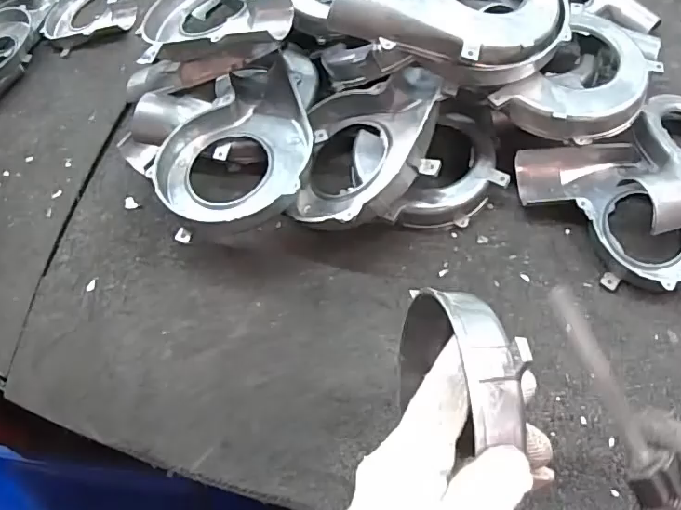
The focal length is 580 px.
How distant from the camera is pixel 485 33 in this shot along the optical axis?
0.431 meters

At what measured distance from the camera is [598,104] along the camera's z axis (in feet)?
1.464

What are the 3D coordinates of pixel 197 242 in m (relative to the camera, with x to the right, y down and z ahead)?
(-0.145, -0.013, 0.565)

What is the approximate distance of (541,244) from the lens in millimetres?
497

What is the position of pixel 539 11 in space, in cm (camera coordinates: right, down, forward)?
(16.2, -21.8, 45.1)

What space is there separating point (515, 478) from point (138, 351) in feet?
1.300

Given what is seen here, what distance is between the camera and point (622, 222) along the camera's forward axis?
0.494 m

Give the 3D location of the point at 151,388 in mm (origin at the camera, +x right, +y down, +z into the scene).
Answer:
(-180, 116, 501)

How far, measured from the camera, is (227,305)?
525 mm

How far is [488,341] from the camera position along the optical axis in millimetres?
272

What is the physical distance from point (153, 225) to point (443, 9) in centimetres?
35.8

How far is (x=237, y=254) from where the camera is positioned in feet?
1.810

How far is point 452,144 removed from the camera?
555 millimetres

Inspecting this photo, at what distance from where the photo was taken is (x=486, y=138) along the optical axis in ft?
1.753
